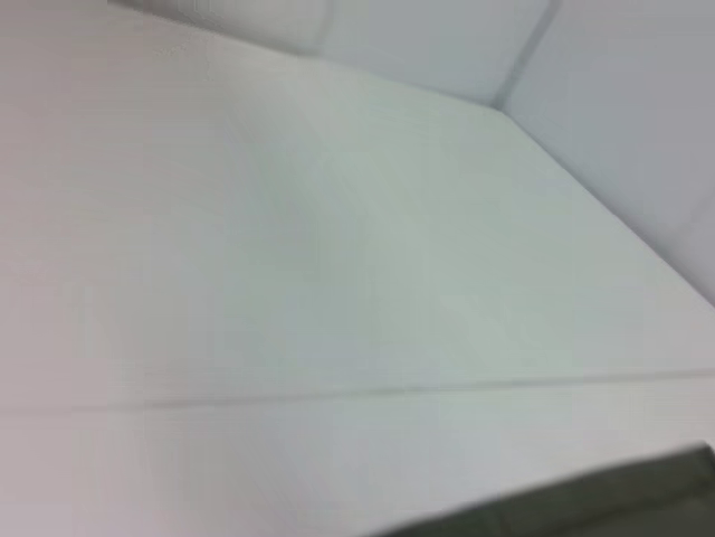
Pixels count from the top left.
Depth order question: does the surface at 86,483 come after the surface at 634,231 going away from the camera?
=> No.
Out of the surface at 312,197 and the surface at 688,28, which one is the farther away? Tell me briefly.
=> I'd go with the surface at 688,28.
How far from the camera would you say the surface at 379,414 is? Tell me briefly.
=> Somewhere near 43.2 centimetres.
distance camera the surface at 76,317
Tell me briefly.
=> It's about 38.7 centimetres away.
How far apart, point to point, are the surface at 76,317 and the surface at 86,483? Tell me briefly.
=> ~10.9 centimetres
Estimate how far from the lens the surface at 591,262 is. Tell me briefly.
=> Around 79.8 centimetres.
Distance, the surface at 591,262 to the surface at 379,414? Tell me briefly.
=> approx 46.2 centimetres
